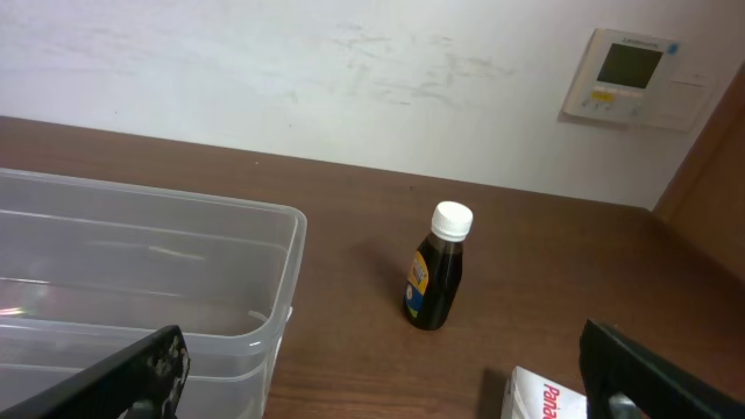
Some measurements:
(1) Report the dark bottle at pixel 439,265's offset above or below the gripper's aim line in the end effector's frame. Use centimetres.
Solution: 9.9 down
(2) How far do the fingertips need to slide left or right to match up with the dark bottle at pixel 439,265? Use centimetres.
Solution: 5.6 to the right
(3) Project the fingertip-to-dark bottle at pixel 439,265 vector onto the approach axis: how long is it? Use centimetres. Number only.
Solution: 18.8
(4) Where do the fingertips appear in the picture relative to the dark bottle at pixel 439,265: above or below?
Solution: below
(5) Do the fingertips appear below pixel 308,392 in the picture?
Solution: no
